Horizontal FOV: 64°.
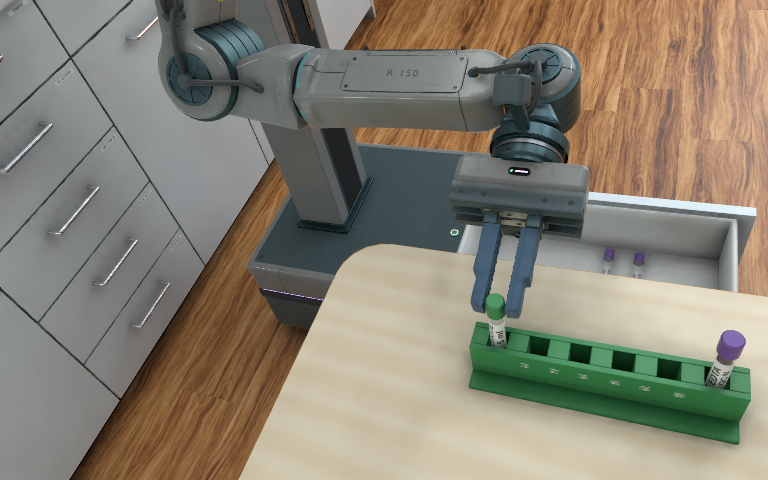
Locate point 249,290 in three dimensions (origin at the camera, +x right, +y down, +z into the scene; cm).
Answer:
(-36.6, 13.8, 169.0)

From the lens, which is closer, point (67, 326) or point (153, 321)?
point (67, 326)

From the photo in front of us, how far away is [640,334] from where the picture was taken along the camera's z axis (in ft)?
1.839

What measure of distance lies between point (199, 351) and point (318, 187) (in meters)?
0.583

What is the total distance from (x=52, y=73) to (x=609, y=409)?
1.149 m

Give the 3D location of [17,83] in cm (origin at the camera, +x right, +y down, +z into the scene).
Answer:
(-66.0, -28.2, 111.7)

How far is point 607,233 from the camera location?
3.311 feet

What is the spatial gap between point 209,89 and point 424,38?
1841 millimetres

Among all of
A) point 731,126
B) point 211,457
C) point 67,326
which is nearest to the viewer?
point 67,326

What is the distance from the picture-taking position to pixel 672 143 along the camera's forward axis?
1748mm

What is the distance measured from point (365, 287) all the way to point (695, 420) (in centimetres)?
32.7

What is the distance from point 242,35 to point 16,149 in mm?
689

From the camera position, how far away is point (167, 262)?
1.550 metres

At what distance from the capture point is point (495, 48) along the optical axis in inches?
87.52

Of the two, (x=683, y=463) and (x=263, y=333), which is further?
(x=263, y=333)

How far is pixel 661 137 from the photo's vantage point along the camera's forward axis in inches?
69.77

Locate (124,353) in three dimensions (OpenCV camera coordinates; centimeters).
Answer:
(-60.8, 26.6, 145.2)

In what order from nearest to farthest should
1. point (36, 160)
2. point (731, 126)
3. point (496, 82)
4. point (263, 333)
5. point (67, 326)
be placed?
1. point (496, 82)
2. point (36, 160)
3. point (67, 326)
4. point (263, 333)
5. point (731, 126)

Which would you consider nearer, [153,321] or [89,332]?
[89,332]

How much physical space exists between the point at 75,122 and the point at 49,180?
0.426 feet

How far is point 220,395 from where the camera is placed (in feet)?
4.880

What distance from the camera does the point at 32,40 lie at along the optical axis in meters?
1.133

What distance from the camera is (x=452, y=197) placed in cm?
53.2
